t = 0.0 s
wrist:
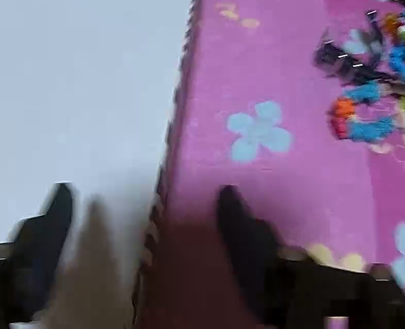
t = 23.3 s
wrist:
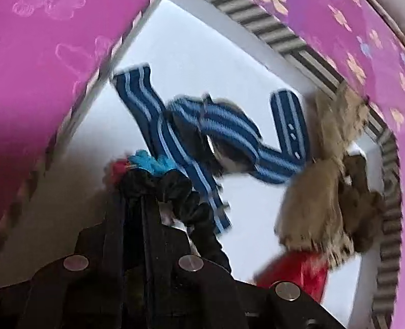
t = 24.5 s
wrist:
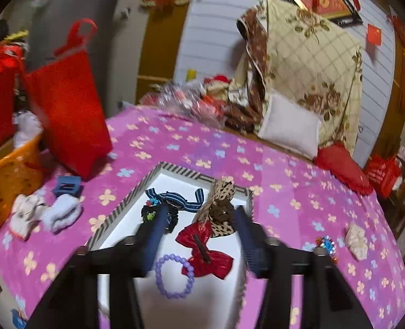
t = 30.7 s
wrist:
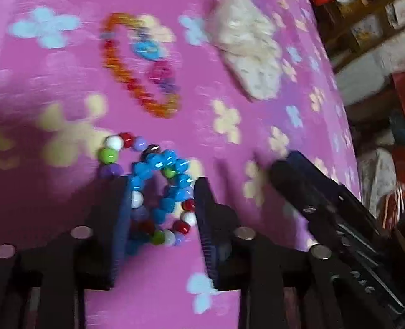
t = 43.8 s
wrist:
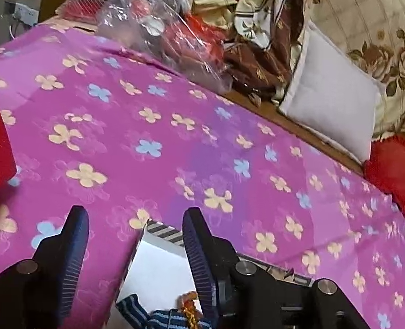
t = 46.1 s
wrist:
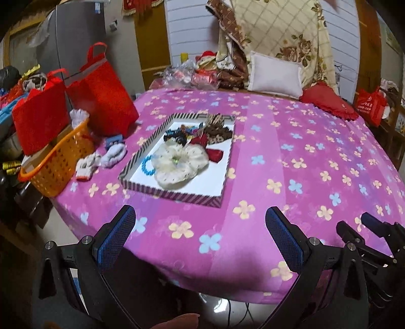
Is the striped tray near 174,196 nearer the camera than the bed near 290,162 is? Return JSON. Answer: {"answer": true}
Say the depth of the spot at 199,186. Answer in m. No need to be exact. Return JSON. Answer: {"answer_m": 0.32}
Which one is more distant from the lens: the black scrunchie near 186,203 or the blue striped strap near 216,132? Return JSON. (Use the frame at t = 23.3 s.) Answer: {"answer": "blue striped strap"}
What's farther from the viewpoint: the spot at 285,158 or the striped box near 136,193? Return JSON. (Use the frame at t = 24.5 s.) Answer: {"answer": "spot at 285,158"}
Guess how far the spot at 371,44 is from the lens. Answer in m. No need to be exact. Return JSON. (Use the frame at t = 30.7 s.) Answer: {"answer_m": 1.09}
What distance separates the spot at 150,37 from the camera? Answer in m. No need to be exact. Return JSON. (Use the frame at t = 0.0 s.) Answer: {"answer_m": 0.19}
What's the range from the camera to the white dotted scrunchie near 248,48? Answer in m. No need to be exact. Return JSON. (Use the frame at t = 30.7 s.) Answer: {"answer_m": 0.24}
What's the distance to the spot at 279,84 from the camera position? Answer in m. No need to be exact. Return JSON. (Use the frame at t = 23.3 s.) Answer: {"answer_m": 0.22}
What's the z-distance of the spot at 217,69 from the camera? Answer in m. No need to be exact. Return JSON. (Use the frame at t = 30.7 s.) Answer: {"answer_m": 0.23}
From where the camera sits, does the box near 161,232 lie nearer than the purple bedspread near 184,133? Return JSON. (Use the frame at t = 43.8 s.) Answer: {"answer": true}
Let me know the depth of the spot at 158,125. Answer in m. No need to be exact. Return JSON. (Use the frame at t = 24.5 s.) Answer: {"answer_m": 0.64}
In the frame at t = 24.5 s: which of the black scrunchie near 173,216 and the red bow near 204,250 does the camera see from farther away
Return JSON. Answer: {"answer": "black scrunchie"}
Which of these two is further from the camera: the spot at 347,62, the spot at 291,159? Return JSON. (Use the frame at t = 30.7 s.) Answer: {"answer": "spot at 347,62"}
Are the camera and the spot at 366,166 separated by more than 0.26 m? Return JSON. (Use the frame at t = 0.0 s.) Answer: {"answer": false}
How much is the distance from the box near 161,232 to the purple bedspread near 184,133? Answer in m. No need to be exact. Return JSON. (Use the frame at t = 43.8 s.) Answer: {"answer_m": 0.23}
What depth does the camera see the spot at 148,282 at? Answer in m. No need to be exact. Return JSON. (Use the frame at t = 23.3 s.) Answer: {"answer_m": 0.08}
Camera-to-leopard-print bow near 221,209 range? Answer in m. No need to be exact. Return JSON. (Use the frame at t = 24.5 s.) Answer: {"answer_m": 0.31}
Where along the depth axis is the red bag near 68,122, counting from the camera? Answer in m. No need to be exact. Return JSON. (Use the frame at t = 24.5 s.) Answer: {"answer_m": 0.22}
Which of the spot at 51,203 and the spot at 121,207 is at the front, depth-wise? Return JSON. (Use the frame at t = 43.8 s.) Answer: {"answer": "spot at 51,203"}
